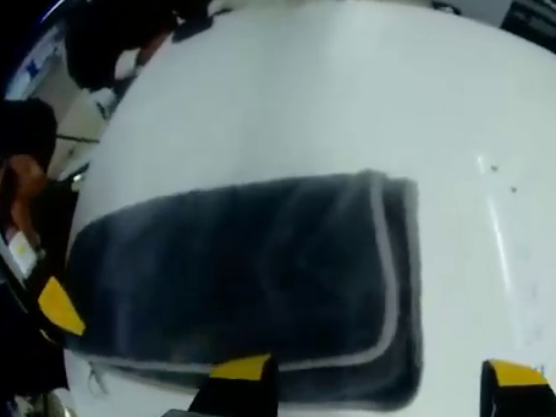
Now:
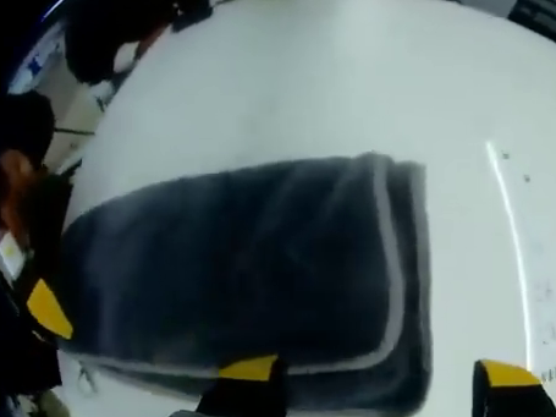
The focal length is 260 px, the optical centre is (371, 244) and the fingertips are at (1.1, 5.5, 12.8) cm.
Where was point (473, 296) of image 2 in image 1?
[462, 298]
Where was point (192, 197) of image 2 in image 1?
[204, 209]
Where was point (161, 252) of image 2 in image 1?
[175, 261]
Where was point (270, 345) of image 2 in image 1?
[274, 343]
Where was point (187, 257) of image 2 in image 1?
[199, 265]
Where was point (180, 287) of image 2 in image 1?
[193, 293]
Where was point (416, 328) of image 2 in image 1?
[409, 327]
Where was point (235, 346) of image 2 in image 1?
[243, 345]
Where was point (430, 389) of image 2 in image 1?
[422, 382]
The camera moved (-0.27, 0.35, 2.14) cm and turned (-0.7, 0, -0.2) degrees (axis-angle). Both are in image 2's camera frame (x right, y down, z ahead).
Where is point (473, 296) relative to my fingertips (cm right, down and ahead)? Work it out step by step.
Match in image 1: (462, 298)
Lens distortion: too large to triangulate
Estimated depth: about 19.3 cm
Right of the camera: about 8.2 cm
Down from the camera: about 4.1 cm
From the fingertips = (right, down, depth) - fingertips = (8.2, 4.1, 19.3) - (1.1, 5.5, 12.8) = (7.1, -1.4, 6.5) cm
If I closed now, would that point be between the fingertips? no
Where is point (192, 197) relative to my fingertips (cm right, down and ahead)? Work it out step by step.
Match in image 1: (204, 209)
Lens distortion: too large to triangulate
Estimated depth: about 15.8 cm
Right of the camera: about -13.3 cm
Down from the camera: about -3.5 cm
From the fingertips = (right, down, depth) - fingertips = (-13.3, -3.5, 15.8) - (1.1, 5.5, 12.8) = (-14.4, -9.0, 3.0) cm
If I closed now, would that point be between the fingertips? no
